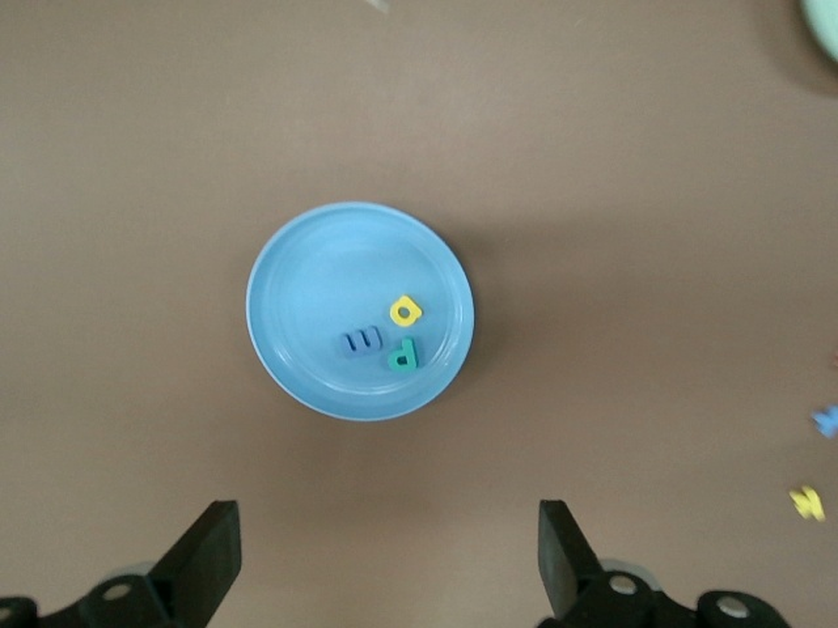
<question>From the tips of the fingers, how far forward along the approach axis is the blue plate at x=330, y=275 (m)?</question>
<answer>0.292m</answer>
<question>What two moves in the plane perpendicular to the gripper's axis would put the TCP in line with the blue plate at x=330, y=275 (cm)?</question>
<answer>left by 7.2cm, then up by 7.6cm</answer>
